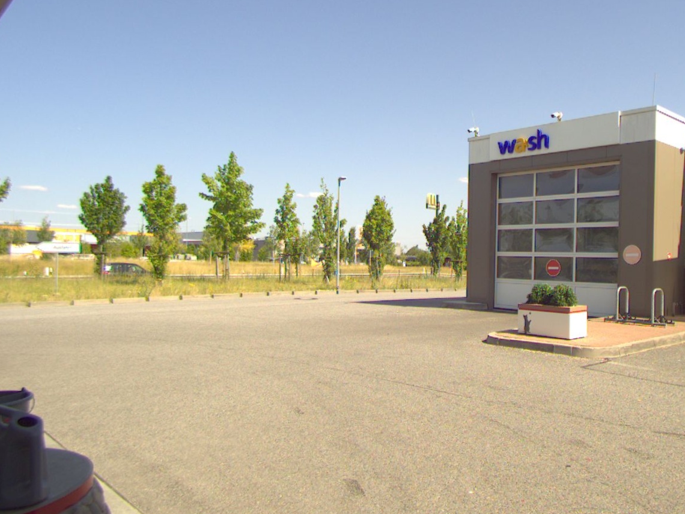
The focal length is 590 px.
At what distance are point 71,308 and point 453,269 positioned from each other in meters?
29.9

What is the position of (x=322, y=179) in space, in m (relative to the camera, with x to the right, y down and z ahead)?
(-1.03, -3.99, 32.05)

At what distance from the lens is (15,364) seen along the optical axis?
7.96 m

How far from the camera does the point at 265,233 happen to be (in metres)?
78.7

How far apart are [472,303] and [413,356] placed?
305 inches

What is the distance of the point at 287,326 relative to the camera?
11526 millimetres

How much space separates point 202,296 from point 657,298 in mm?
13604

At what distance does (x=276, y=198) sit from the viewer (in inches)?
1379

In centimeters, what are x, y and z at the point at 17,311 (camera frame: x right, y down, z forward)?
(-747, 122, 1445)

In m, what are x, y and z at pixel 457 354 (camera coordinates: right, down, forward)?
(1.62, 1.31, 8.19)

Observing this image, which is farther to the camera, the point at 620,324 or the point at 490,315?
the point at 490,315

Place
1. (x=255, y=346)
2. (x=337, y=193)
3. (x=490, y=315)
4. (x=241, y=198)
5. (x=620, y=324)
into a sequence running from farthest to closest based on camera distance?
(x=241, y=198) > (x=337, y=193) > (x=490, y=315) > (x=620, y=324) > (x=255, y=346)

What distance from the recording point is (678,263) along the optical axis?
516 inches

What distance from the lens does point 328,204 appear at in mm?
32013

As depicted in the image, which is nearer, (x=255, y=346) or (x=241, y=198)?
(x=255, y=346)

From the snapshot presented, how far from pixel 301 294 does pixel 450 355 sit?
41.9 ft

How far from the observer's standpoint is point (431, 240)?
4600 centimetres

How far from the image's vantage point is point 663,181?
41.0 ft

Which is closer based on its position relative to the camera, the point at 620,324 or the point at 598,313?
the point at 620,324

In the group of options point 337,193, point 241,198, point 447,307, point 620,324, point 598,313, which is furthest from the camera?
point 241,198

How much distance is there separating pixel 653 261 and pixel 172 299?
13.2 m

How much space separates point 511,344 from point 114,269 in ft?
90.4

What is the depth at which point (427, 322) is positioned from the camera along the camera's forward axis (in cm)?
1157
